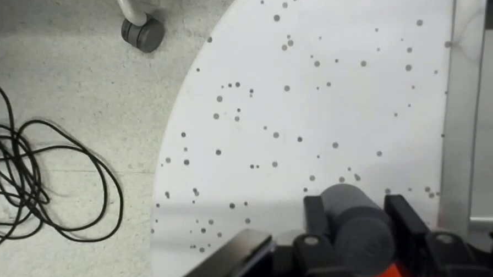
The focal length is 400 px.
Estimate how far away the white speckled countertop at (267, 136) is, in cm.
21.4
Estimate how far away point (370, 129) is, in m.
0.211
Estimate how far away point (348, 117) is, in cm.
21.2
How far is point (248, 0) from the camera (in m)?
0.206
